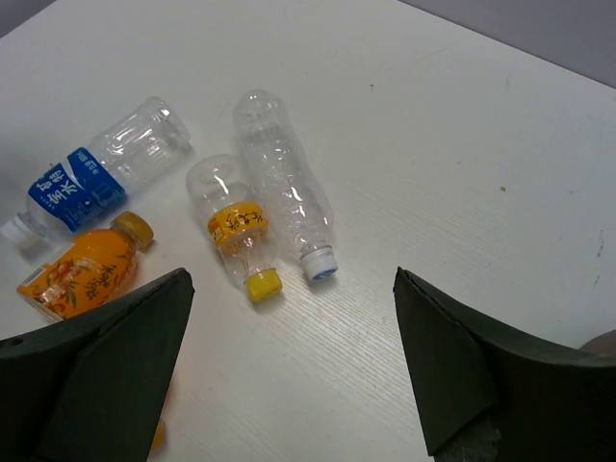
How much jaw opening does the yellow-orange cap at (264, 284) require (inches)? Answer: About 1.3 in, judging by the image.
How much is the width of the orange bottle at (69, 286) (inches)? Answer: Something like 2.2 in.
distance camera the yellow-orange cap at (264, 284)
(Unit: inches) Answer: 13.7 in or so.
